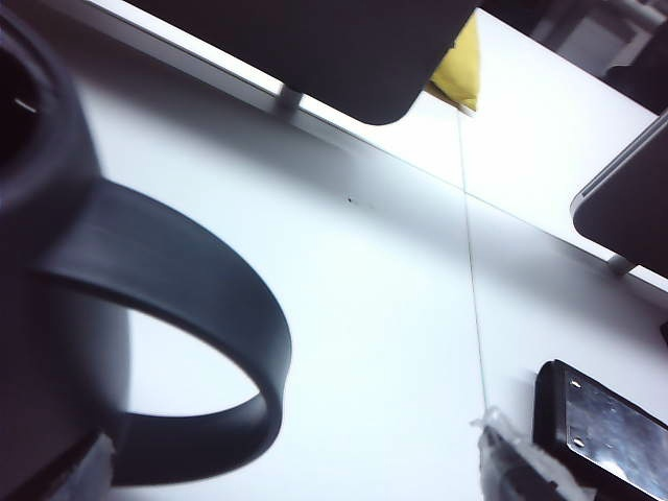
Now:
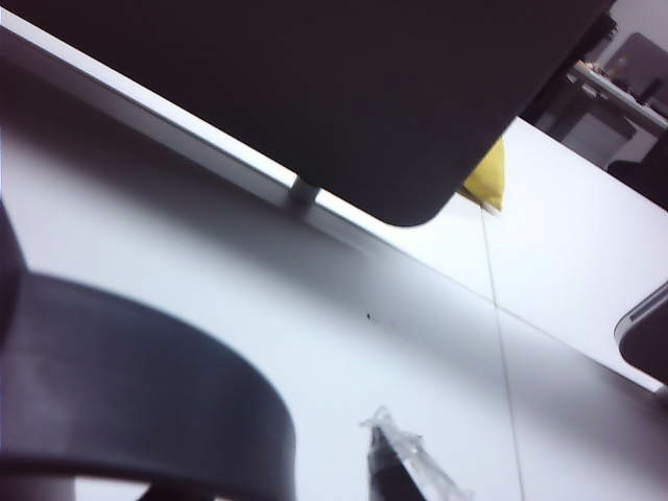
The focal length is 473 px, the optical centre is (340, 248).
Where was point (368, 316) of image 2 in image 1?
[349, 200]
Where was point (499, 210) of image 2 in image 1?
[474, 111]
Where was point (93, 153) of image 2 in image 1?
[102, 71]
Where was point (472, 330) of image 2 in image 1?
[441, 211]
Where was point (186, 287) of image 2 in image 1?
[195, 177]
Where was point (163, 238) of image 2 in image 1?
[171, 139]
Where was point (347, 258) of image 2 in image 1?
[330, 155]
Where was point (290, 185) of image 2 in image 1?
[277, 93]
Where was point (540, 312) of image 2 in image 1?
[506, 198]
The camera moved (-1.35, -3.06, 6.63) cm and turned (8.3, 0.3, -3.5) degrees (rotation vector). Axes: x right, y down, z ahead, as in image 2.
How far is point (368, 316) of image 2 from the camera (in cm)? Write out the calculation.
In image 1: (349, 200)
Lens distortion: small
Corrected for the turn = (349, 200) rotated by (-8.3, -0.3, 3.5) degrees = (347, 269)
Parallax in y = 269 - 316 = -47 px
Pixels from centre = 269 - 248 = 21 px
Depth = (focal length · move down - pixels from centre · move ahead) / parallax = (473 · (-3.06) - 21 · 6.63) / (-47) = (-1447.38 - 139.23) / (-47) = -1586.61 / (-47) = 33.8 cm
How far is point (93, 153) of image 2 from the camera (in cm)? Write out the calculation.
In image 1: (102, 71)
Lens distortion: small
Corrected for the turn = (102, 71) rotated by (-8.3, -0.3, 3.5) degrees = (118, 132)
Parallax in x = 118 - 93 = 25 px
Pixels from centre = 118 - 340 = -222 px
Depth = (focal length · move right - pixels from centre · move ahead) / parallax = (473 · (-1.35) - (-222) · 6.63) / 25 = (-638.55 - (-1471.86)) / 25 = 833.31 / 25 = 33.3 cm
